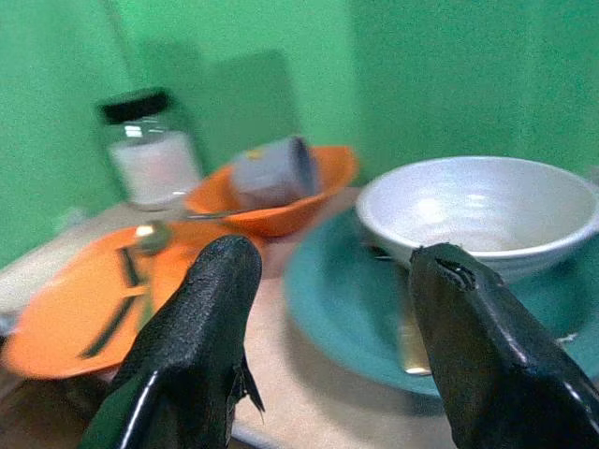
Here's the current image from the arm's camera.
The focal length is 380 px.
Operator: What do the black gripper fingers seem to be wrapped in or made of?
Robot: Shiny black plastic or tape
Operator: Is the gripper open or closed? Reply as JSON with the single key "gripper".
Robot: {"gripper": "open"}
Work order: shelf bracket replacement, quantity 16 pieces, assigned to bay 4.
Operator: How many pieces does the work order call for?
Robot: The work order calls for 16 pieces.
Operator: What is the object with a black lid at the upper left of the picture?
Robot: A jar
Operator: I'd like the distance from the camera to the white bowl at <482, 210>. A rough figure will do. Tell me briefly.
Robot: From the lens, the white bowl at <482, 210> is about 12 inches away.
